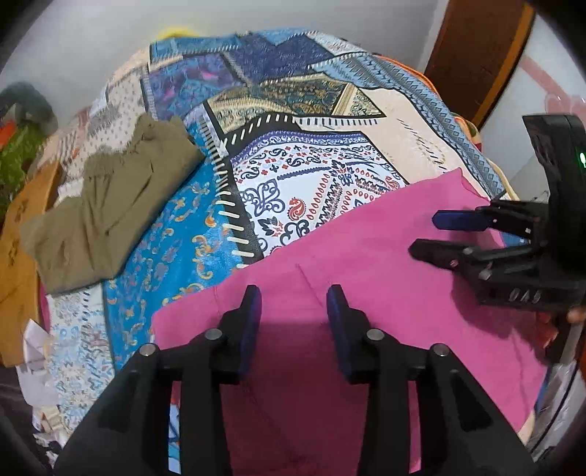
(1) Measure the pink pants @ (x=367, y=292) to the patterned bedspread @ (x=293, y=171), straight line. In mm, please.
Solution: 106mm or so.
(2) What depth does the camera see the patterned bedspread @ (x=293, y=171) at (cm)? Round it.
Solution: Close to 17cm.
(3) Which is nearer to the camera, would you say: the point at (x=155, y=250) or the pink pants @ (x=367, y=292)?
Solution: The pink pants @ (x=367, y=292), I think.
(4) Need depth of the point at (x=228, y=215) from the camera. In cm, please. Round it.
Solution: The depth is 15cm.
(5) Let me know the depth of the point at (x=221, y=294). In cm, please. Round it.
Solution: It's 11cm away.
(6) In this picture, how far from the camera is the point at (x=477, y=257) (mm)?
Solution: Maybe 100mm.
